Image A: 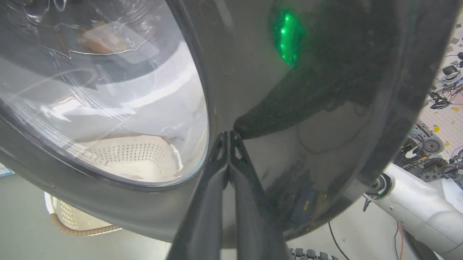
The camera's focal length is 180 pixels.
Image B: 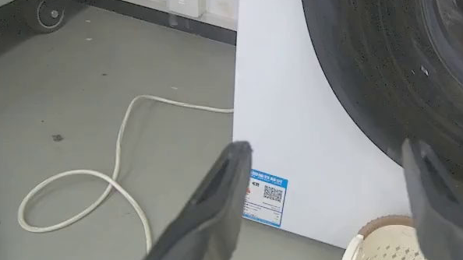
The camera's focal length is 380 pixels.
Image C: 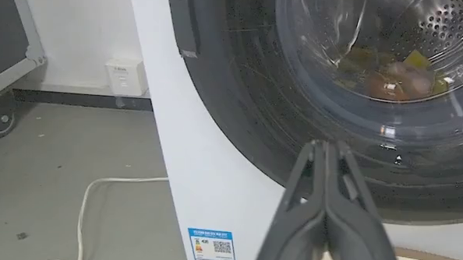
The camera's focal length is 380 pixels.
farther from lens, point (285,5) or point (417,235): point (417,235)
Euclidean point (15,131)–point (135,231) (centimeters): 60.3
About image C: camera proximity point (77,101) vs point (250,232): point (250,232)
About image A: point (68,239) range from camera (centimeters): 41.9
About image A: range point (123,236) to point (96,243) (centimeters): 6.4
